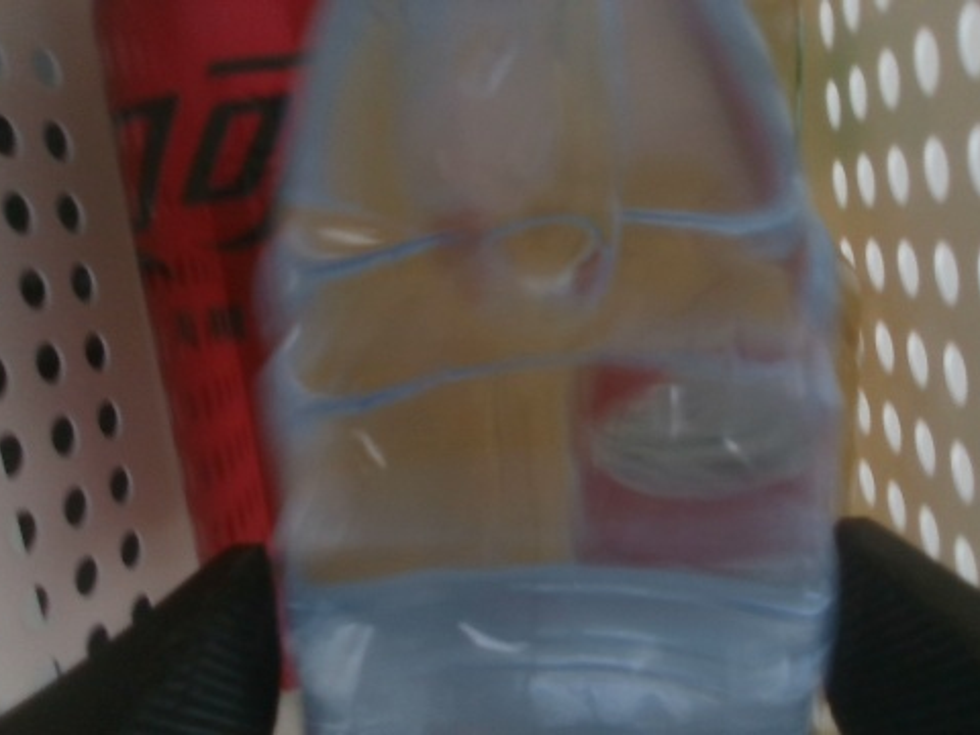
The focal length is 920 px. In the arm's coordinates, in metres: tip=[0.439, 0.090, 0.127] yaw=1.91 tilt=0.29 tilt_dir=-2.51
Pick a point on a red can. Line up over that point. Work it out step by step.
Red can: at (201, 227)
Spot straight below the gripper: (559, 598)
Error right in the picture ≈ -0.082 m
Error up in the picture ≈ 0.056 m
Picture right, in the arm's axes = (cos(yaw), sin(yaw)) = (cos(1.91), sin(1.91)) = (-0.333, 0.943)
Picture up, in the arm's axes = (-sin(yaw), cos(yaw)) = (-0.943, -0.333)
Move = error right * picture right + error up * picture up = -0.082 * (-0.333, 0.943) + 0.056 * (-0.943, -0.333) = (-0.026, -0.096) m
New position = tip + move = (0.439, 0.090) + (-0.026, -0.096) = (0.413, -0.006) m
Length of the move = sqrt((-0.026)^2 + (-0.096)^2) = 0.099 m
Lined up to begin with (within 0.02 m)? 0.099 >= 0.02, so no
